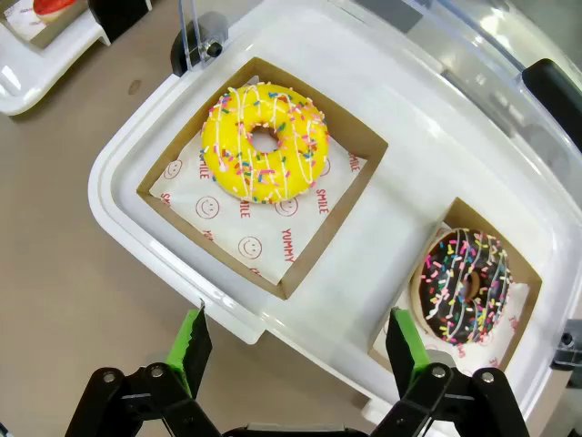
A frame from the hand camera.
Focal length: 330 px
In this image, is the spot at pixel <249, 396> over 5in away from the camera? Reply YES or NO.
YES
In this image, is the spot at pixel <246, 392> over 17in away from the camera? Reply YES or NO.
NO
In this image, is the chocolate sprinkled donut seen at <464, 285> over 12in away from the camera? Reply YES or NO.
NO
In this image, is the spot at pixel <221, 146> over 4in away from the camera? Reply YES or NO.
YES
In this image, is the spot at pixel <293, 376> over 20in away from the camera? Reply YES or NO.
NO
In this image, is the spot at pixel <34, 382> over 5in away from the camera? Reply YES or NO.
YES
